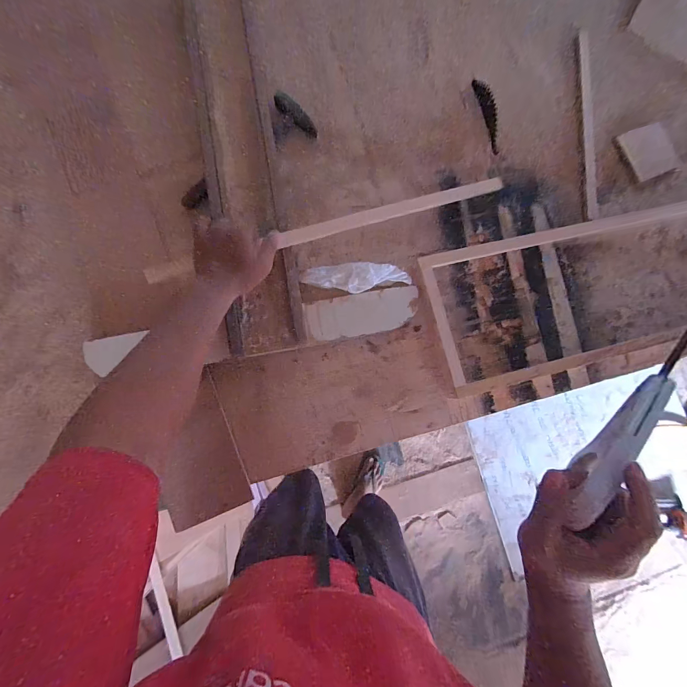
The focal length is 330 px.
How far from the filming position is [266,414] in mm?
543

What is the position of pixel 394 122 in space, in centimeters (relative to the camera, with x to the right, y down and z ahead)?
(10.3, -44.5, 65.8)

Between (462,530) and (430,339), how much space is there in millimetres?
1048

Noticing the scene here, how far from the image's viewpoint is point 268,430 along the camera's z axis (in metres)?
0.541

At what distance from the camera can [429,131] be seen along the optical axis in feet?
2.166

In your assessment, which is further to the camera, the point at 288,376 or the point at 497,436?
the point at 497,436

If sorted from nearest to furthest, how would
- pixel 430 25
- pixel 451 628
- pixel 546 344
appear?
pixel 546 344 < pixel 430 25 < pixel 451 628

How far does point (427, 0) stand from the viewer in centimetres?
63.8

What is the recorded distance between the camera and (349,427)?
548 millimetres

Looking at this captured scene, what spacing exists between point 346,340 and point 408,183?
0.327 metres

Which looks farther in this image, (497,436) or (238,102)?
(497,436)

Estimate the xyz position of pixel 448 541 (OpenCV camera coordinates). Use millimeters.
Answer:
(399, 752, 1237)

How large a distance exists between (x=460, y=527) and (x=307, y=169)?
1322mm

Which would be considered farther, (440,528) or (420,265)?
(440,528)

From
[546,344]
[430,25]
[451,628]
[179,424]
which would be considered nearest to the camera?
[179,424]

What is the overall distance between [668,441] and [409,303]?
1.468m

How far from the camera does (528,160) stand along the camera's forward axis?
0.642 m

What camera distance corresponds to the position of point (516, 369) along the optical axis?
575 millimetres

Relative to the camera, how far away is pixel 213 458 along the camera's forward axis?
520 mm

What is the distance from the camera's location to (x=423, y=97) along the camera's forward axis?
662 millimetres

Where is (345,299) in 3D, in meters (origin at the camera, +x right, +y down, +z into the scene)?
(0.003, -0.074, 0.550)

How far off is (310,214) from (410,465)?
1.039m

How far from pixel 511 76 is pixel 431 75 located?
0.520 feet
